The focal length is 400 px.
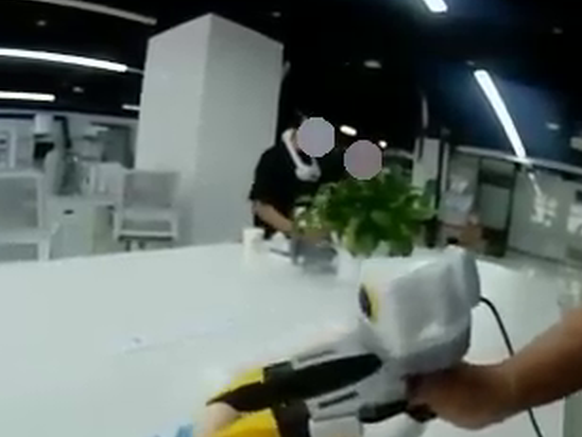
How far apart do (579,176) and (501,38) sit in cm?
288.0

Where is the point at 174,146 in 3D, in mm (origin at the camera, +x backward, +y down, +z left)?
(-3715, -711, 1093)

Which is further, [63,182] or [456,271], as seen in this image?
[63,182]

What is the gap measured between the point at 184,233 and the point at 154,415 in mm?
3289

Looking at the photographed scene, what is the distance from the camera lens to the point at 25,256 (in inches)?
67.32

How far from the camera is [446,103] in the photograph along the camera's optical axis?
516.9 cm

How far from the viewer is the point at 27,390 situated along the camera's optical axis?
360 mm

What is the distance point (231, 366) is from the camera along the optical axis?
469mm

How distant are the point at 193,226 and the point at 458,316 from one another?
11.566 ft

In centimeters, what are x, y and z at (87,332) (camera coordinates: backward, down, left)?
(-55.5, 17.2, 31.8)

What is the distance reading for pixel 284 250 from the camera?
54.48 inches

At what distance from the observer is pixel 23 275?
2.579ft

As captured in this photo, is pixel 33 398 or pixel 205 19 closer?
pixel 33 398

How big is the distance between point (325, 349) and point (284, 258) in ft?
3.354

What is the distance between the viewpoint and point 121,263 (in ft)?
3.259

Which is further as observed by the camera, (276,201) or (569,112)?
(569,112)

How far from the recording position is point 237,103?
3.830m
